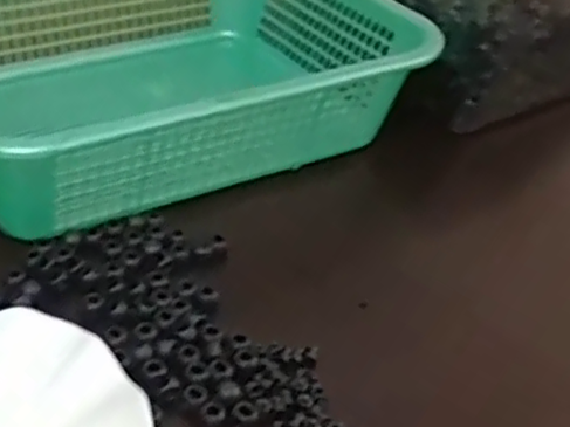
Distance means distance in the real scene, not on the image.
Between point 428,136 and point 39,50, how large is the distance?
35.3 centimetres

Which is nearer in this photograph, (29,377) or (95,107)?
(29,377)

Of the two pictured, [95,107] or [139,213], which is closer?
[139,213]

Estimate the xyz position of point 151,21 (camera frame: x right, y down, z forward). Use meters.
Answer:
(-0.129, -0.185, 0.727)

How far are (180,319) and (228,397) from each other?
0.203 feet

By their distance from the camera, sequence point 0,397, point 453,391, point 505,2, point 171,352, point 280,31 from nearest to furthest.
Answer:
1. point 0,397
2. point 171,352
3. point 453,391
4. point 505,2
5. point 280,31

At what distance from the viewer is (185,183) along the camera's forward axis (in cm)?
53.8

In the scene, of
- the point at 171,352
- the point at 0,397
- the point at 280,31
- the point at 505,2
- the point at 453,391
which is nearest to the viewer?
the point at 0,397

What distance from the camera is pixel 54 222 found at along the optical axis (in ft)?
1.60

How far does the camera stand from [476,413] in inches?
19.32

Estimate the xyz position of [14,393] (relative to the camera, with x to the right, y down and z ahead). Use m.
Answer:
(-0.143, 0.096, 0.389)

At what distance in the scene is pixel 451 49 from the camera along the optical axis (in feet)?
2.08

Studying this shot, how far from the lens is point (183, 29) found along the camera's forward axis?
2.471 feet

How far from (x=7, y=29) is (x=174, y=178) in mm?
245

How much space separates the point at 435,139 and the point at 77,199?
0.33 metres

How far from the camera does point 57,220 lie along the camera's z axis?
0.49 m

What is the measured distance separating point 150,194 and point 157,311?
0.10 m

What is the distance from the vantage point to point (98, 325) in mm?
439

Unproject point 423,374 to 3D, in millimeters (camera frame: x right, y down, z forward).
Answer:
(86, 102, 498)

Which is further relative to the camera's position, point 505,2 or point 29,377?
point 505,2

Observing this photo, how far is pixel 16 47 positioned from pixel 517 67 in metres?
0.43

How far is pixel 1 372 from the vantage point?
394mm

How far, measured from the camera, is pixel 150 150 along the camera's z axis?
493 millimetres
